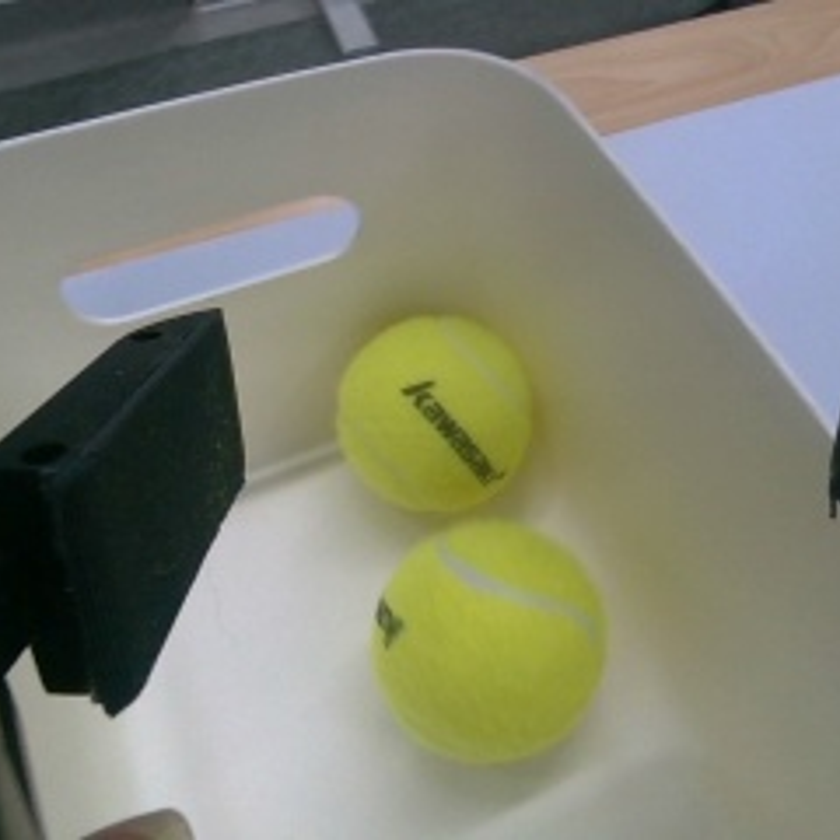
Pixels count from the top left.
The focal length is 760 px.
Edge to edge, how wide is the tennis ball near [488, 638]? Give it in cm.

6.4

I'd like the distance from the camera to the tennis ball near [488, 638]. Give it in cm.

20.2

